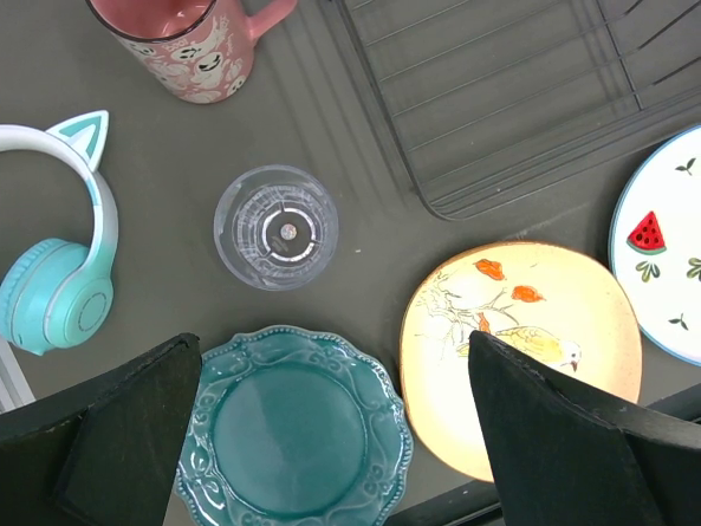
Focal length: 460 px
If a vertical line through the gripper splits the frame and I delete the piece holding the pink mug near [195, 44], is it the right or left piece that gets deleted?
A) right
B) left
B
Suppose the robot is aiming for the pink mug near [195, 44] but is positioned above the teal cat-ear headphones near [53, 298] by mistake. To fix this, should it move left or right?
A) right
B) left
A
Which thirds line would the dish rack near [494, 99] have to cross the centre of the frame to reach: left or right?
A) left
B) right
A
